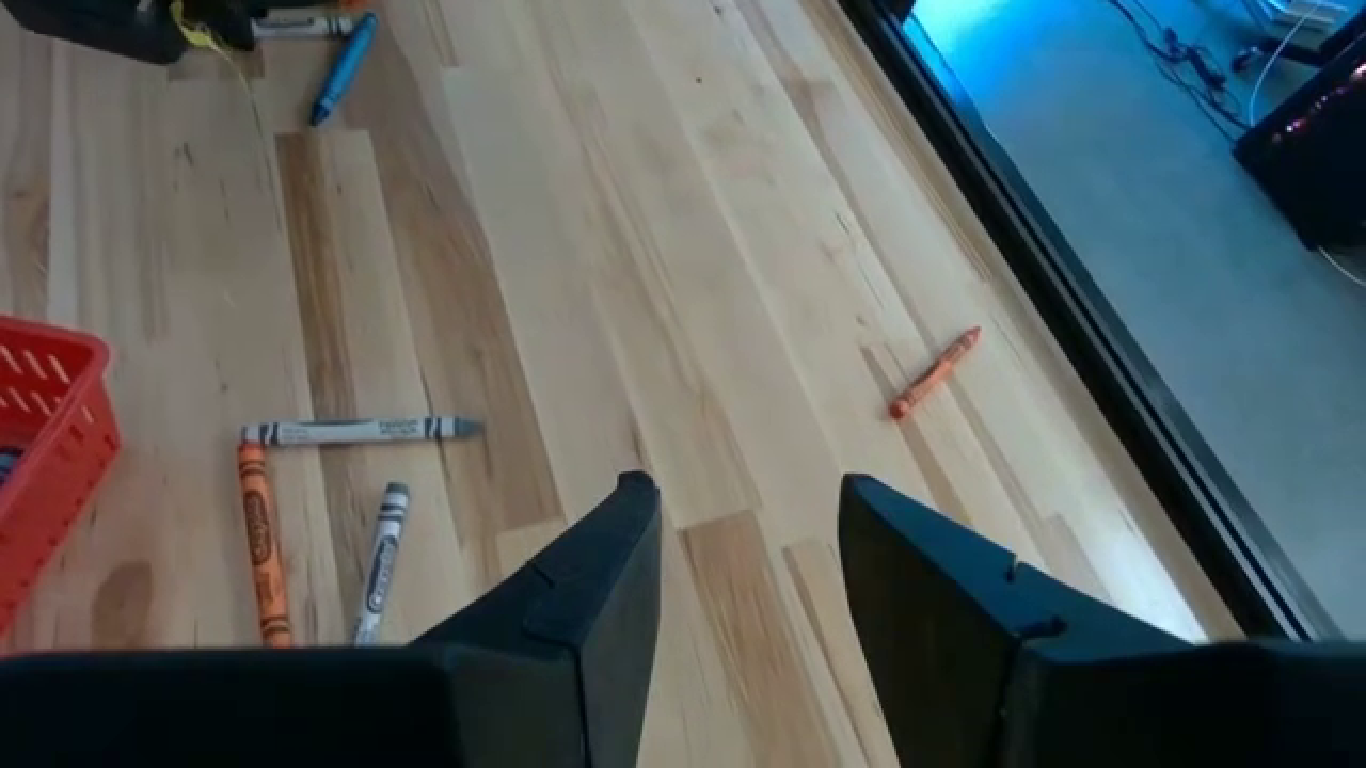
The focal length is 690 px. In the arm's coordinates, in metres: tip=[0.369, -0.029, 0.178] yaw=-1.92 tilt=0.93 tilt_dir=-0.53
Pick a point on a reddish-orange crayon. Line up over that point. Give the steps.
Reddish-orange crayon: at (961, 348)
Going straight down, the gripper lands at: (606, 682)
Offset right in the image ≈ 0.188 m
Offset up in the image ≈ 0.185 m
Image right, in the arm's axes = (cos(yaw), sin(yaw)) = (cos(-1.92), sin(-1.92)) = (-0.342, -0.940)
Image up, in the arm's axes = (-sin(yaw), cos(yaw)) = (0.940, -0.342)
Move = offset right * image right + offset up * image up = 0.188 * (-0.342, -0.940) + 0.185 * (0.940, -0.342) = (0.110, -0.240) m
Target = tip + move = (0.369, -0.029) + (0.110, -0.240) = (0.479, -0.269) m
Distance to move = sqrt(0.110^2 + (-0.240)^2) = 0.264 m
Lined up already (within 0.02 m)? 0.264 >= 0.02, so no
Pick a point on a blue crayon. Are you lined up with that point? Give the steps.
Blue crayon: at (357, 45)
Going straight down, the gripper lands at: (606, 682)
Offset right in the image ≈ -0.167 m
Offset up in the image ≈ 0.317 m
Image right, in the arm's axes = (cos(yaw), sin(yaw)) = (cos(-1.92), sin(-1.92)) = (-0.342, -0.940)
Image up, in the arm's axes = (-sin(yaw), cos(yaw)) = (0.940, -0.342)
Move = offset right * image right + offset up * image up = -0.167 * (-0.342, -0.940) + 0.317 * (0.940, -0.342) = (0.355, 0.049) m
Target = tip + move = (0.369, -0.029) + (0.355, 0.049) = (0.724, 0.020) m
Distance to move = sqrt(0.355^2 + 0.049^2) = 0.358 m
Lined up (within 0.02 m)? 0.358 >= 0.02, so no
